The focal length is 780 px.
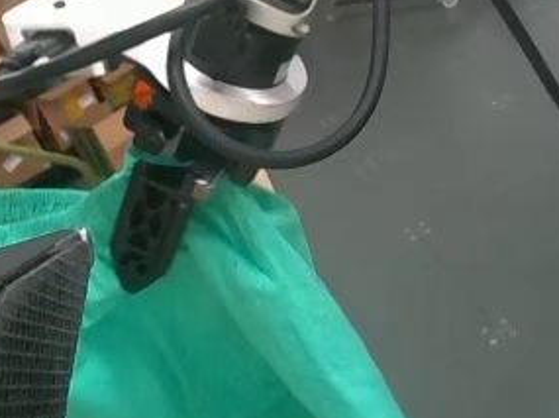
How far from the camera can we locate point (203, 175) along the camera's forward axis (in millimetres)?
300

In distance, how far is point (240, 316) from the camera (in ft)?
1.077

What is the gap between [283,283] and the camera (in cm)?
32.3

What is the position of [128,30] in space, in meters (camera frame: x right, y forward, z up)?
(-0.049, 0.251, 0.058)

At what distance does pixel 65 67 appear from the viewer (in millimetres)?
262

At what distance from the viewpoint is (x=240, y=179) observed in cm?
31.4

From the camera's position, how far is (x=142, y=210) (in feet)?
1.012

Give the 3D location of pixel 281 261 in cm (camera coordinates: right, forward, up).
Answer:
(0.1, 32.5, -2.2)

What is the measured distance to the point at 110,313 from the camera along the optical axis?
358mm

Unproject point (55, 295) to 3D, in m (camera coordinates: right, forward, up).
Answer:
(-0.027, 0.094, -0.010)

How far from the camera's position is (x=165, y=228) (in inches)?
12.09

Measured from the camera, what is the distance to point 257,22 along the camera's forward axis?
275 millimetres
